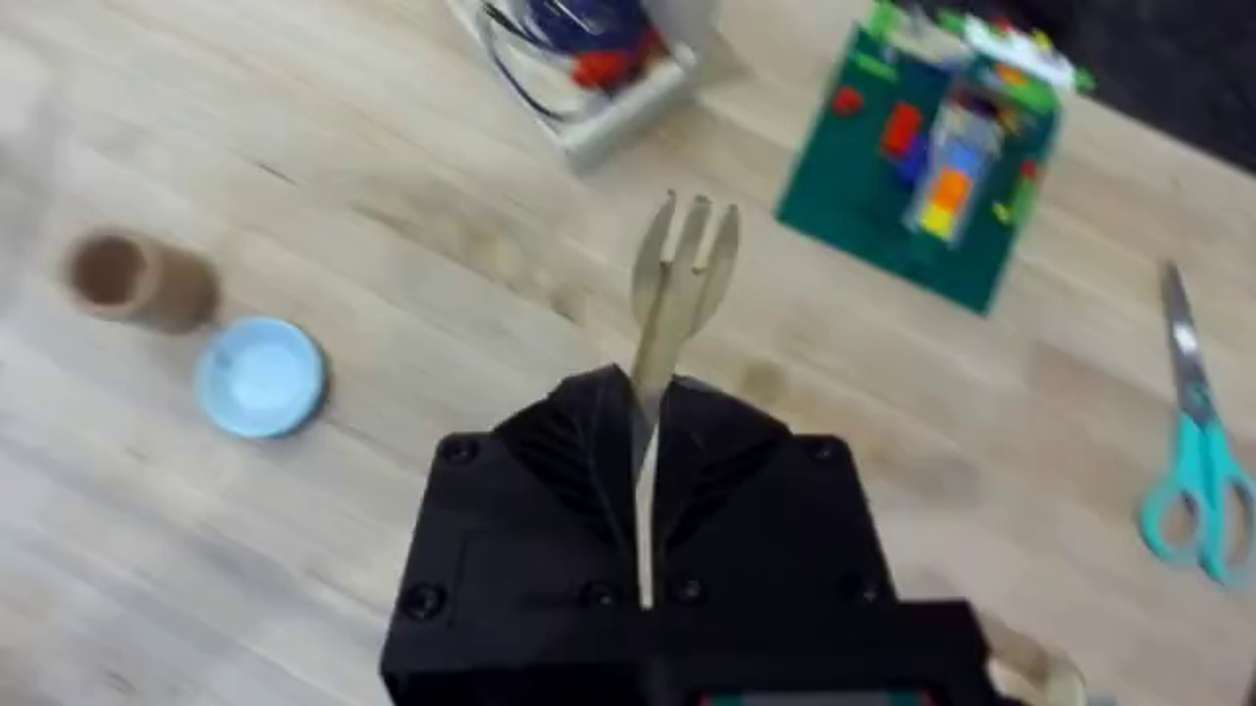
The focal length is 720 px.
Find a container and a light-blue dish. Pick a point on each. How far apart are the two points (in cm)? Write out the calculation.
Container: at (118, 277), depth ≈ 46.3 cm
Light-blue dish: at (261, 379), depth ≈ 47.8 cm
Gap in the image plane ≈ 10.8 cm
Depth gap = 47.8 - 46.3 = 1.5 cm
Total distance = √(gap in the image plane² + depth gap²) = √(10.8² + 1.5²) = 10.9 cm
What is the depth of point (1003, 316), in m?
0.508
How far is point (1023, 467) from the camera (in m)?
0.491
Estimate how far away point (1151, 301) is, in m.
0.514
